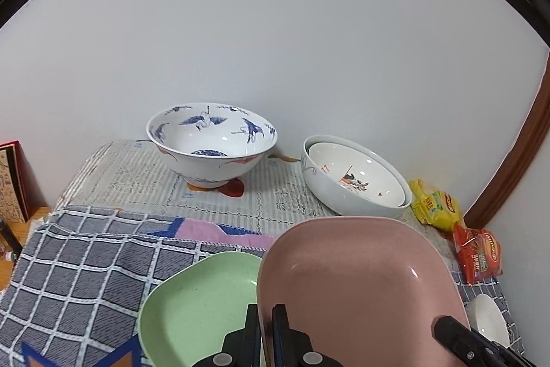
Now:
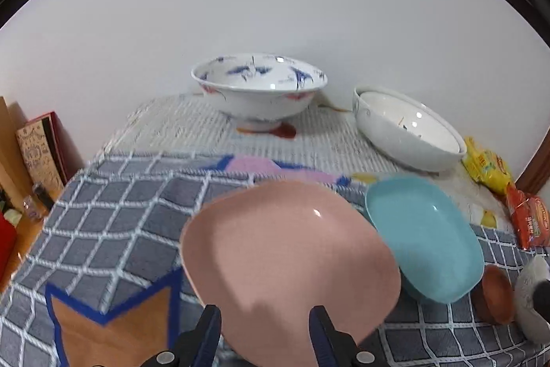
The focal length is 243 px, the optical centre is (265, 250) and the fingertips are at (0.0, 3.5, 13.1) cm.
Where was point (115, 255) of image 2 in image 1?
[80, 321]
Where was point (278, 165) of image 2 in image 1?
[223, 231]
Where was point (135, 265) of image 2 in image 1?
[100, 333]
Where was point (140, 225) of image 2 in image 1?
[101, 293]
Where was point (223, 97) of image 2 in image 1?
[175, 159]
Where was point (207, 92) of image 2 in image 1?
[160, 150]
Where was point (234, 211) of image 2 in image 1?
[183, 285]
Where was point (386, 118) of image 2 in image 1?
[332, 177]
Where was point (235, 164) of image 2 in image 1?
[184, 230]
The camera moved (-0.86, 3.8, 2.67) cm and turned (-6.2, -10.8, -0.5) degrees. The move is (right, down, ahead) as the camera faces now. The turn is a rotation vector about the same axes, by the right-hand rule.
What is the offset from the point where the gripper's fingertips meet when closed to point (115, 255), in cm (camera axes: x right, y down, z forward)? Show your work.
Match in image 1: (80, 321)
Lens distortion: too large to triangulate
Estimated depth: about 16.8 cm
Right of the camera: about -12.0 cm
Down from the camera: about 0.4 cm
From the fingertips = (right, down, depth) - fingertips = (-12.0, 0.4, 16.8) - (0.0, 3.5, 13.1) = (-12.0, -3.1, 3.7) cm
Between the fingers? no
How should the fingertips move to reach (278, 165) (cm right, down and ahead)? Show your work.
Match in image 1: (223, 231)
Lens distortion: too large to triangulate
Estimated depth: about 24.9 cm
Right of the camera: about 1.4 cm
Down from the camera: about -9.1 cm
From the fingertips = (right, down, depth) - fingertips = (1.4, -9.1, 24.9) - (0.0, 3.5, 13.1) = (1.4, -12.6, 11.8) cm
Between the fingers? no
